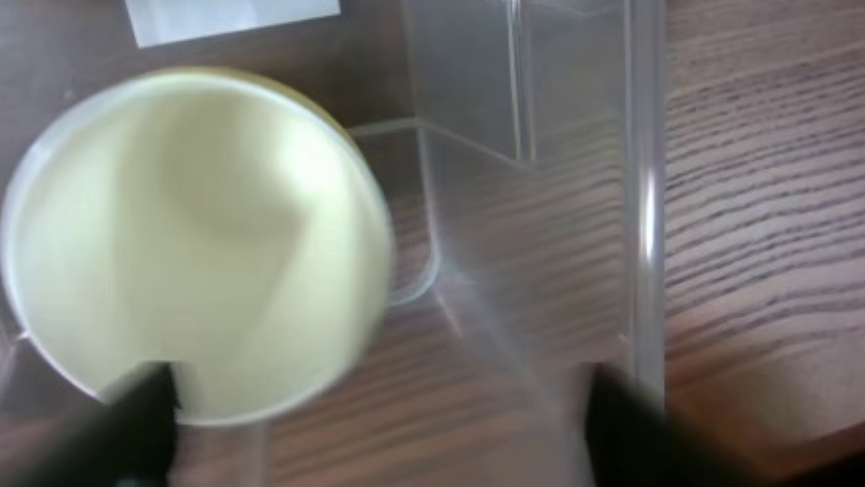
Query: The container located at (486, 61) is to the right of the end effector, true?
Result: Yep
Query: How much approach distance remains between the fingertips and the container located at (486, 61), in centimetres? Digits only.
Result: 16.2
